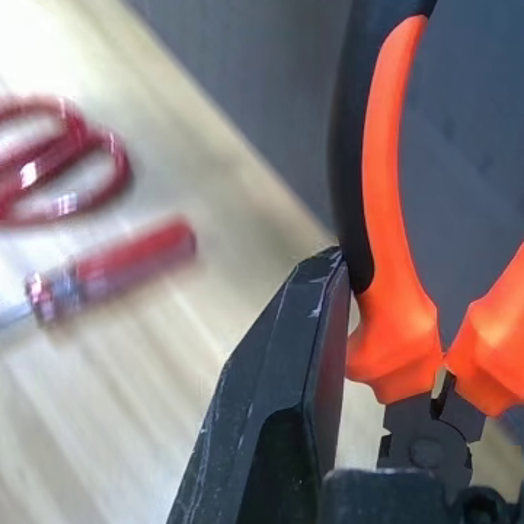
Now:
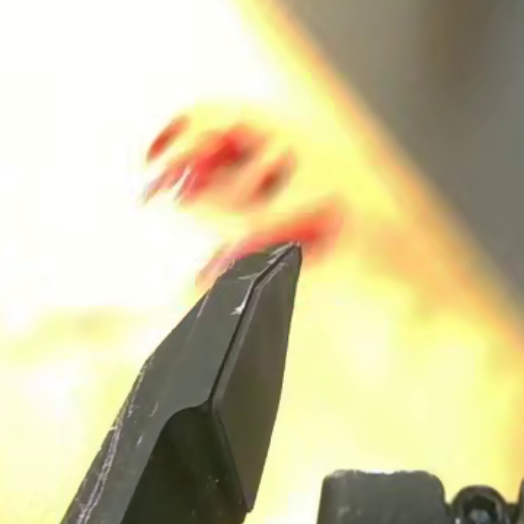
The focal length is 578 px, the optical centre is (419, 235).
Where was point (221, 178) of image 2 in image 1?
[63, 179]
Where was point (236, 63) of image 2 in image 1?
[74, 32]
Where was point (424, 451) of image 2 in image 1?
hidden
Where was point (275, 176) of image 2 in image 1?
[130, 172]
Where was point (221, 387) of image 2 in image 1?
on the gripper
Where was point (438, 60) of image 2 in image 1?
[302, 40]
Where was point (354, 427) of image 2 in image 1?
hidden
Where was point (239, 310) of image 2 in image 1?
on the gripper
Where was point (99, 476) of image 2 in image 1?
on the gripper
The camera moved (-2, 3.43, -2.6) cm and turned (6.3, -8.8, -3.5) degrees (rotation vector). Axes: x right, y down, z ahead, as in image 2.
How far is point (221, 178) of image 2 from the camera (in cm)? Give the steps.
In image 1: (63, 179)
Lens distortion: small
Corrected for the turn = (63, 179) rotated by (-6.3, 8.8, 3.5) degrees = (179, 227)
Shift in y = 227 - 178 = 49 px
Pixels from centre = 227 - 235 = -8 px
Depth = (focal length * move down - pixels from centre * move ahead) / shift = (578 * 3.43 - (-8) * (-2.6)) / 49 = (1982.54 - 20.8) / 49 = 1961.74 / 49 = 40.0 cm
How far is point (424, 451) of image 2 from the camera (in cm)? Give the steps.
In image 1: hidden, so can't triangulate
Depth by eye ~ 30.9 cm
